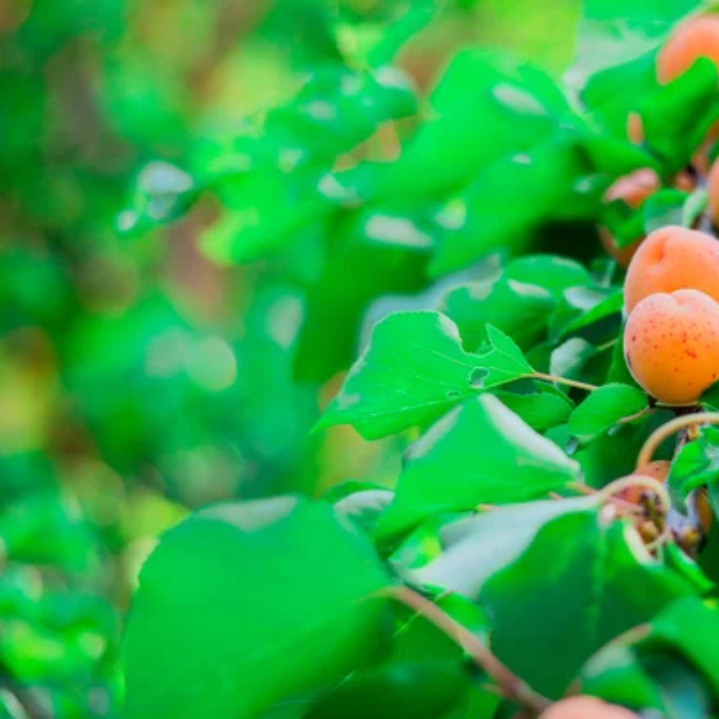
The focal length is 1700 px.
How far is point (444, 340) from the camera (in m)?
0.505
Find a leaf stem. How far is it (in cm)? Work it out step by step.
Position in the image: (471, 649)
Edge pixels: (396, 586), (545, 709)
Size in the image = √((545 − 396)² + (709 − 586)²) = 193 px
Physical size ≈ 4.6 cm
Distance from the camera = focal length × physical size ÷ size in the image = 1700 × 4.6 ÷ 193 = 40.5 cm
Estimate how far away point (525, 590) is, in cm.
40.6
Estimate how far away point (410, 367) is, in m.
0.502
